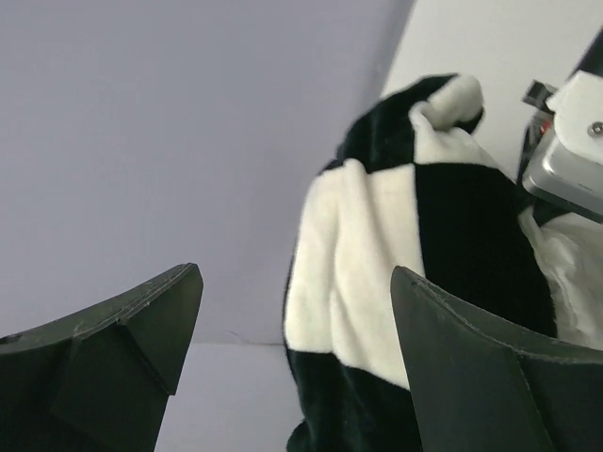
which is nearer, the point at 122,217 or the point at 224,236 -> the point at 122,217
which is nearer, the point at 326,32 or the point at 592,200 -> the point at 592,200
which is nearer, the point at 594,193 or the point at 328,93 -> the point at 594,193
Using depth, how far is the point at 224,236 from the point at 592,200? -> about 67.0 centimeters
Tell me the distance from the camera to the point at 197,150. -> about 68.0 centimeters
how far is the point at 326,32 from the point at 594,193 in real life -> about 70.7 centimeters
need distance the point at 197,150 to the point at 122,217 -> about 17.8 centimeters
